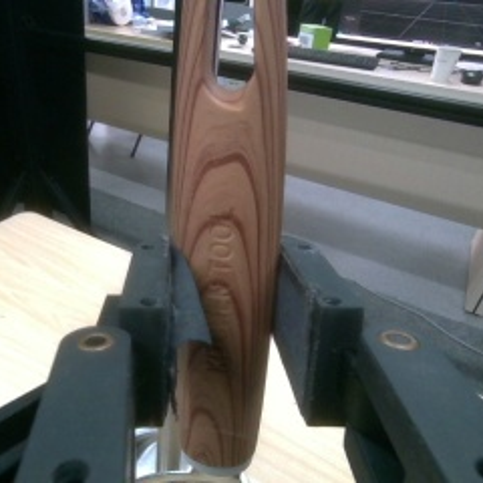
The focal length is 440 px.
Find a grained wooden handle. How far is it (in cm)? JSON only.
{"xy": [228, 125], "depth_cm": 8.4}
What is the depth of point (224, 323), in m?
0.095
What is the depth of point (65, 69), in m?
1.471
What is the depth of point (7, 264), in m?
0.611
